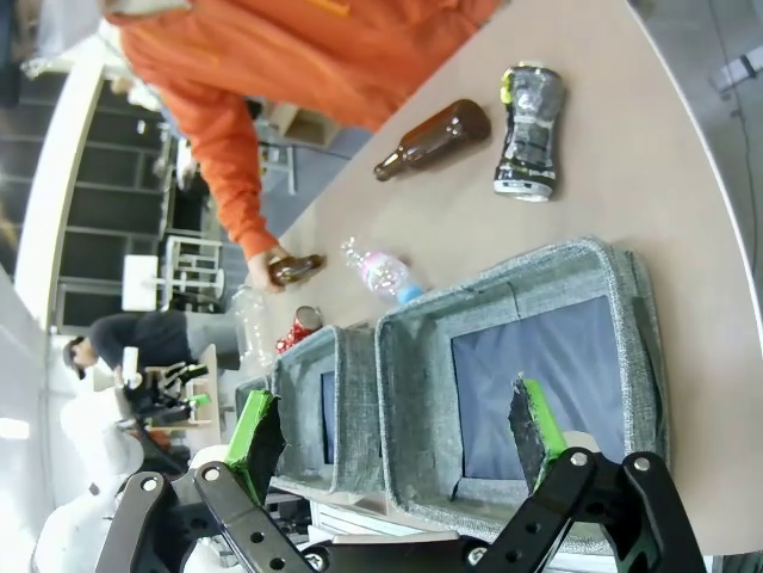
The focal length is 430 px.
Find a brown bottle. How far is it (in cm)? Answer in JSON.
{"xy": [459, 125], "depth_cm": 44.7}
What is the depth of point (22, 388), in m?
3.068
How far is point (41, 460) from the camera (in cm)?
322.6
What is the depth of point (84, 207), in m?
4.651
